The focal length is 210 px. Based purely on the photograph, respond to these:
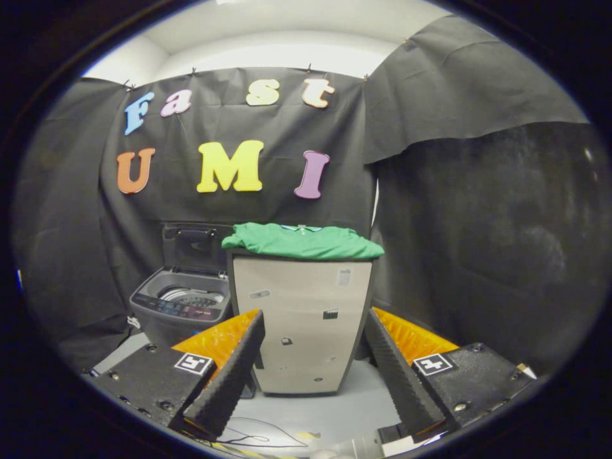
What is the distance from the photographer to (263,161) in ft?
3.182

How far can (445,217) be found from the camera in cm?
56.8

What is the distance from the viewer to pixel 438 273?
0.602 m

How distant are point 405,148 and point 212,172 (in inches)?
35.43

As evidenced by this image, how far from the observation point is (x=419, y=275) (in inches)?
27.83

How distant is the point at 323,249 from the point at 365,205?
0.624 m

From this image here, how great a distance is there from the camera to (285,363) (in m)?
0.548

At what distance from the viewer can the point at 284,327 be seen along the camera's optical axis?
0.511m

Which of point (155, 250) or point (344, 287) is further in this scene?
point (155, 250)

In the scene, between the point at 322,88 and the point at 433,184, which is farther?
the point at 322,88

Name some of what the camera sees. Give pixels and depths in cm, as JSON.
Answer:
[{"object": "folded green shirt", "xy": [302, 241], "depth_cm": 54.4}, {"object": "washing machine", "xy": [181, 306], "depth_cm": 52.4}, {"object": "pale cabinet", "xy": [301, 319], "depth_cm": 51.0}]

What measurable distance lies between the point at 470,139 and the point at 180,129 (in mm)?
1310

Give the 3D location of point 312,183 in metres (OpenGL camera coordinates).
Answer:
(0.032, 0.274, -1.039)

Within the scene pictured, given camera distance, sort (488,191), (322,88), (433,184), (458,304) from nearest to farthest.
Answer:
(488,191) < (458,304) < (433,184) < (322,88)

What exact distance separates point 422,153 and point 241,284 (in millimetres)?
786

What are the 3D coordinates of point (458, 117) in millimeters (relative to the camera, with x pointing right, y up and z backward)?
(427, 374, -370)

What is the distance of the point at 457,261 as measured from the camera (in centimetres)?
51.6

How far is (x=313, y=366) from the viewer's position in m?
0.567
